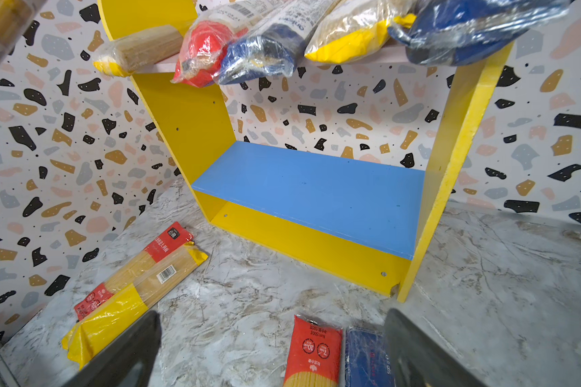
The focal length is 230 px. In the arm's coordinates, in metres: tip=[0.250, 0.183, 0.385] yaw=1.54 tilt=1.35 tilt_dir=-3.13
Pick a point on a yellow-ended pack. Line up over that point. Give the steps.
Yellow-ended pack: pixel (351, 34)
Spot straight below the gripper: below the picture
Offset right in the picture ~ 0.076 m
Offset up in the picture ~ 0.167 m
Picture right, in the arm's axes = (cos(yaw), sin(yaw)) = (cos(1.54), sin(1.54)) = (0.031, 1.000)
Picture up, in the arm's axes = (-sin(yaw), cos(yaw)) = (-1.000, 0.031)
Move = offset right * picture right + offset up * picture up = 0.076 * (0.031, 1.000) + 0.167 * (-1.000, 0.031) = (-0.165, 0.081) m
New position = tip + move = (0.250, 0.183) + (-0.165, 0.081) = (0.085, 0.264) m
Distance to move = sqrt((-0.165)**2 + 0.081**2) = 0.184 m
Already lined up (within 0.02 m)? 0.184 >= 0.02, so no
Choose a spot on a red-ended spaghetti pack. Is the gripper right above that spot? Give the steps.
Red-ended spaghetti pack: pixel (225, 23)
Spot straight below the gripper: below the picture
Offset right in the picture ~ -0.033 m
Offset up in the picture ~ 0.250 m
Picture right, in the arm's axes = (cos(yaw), sin(yaw)) = (cos(1.54), sin(1.54)) = (0.031, 1.000)
Picture up, in the arm's axes = (-sin(yaw), cos(yaw)) = (-1.000, 0.031)
Move = offset right * picture right + offset up * picture up = -0.033 * (0.031, 1.000) + 0.250 * (-1.000, 0.031) = (-0.251, -0.025) m
New position = tip + move = (0.250, 0.183) + (-0.251, -0.025) = (-0.001, 0.158) m
Distance to move = sqrt((-0.251)**2 + (-0.025)**2) = 0.252 m
Lined up (within 0.02 m)? 0.252 >= 0.02, so no
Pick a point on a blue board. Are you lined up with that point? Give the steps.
Blue board: pixel (355, 200)
Spot straight below the gripper: below the picture
Offset right in the picture ~ 0.124 m
Offset up in the picture ~ 0.283 m
Picture right, in the arm's axes = (cos(yaw), sin(yaw)) = (cos(1.54), sin(1.54)) = (0.031, 1.000)
Picture up, in the arm's axes = (-sin(yaw), cos(yaw)) = (-1.000, 0.031)
Move = offset right * picture right + offset up * picture up = 0.124 * (0.031, 1.000) + 0.283 * (-1.000, 0.031) = (-0.279, 0.133) m
New position = tip + move = (0.250, 0.183) + (-0.279, 0.133) = (-0.029, 0.316) m
Distance to move = sqrt((-0.279)**2 + 0.133**2) = 0.309 m
Lined up (within 0.02 m)? 0.309 >= 0.02, so no
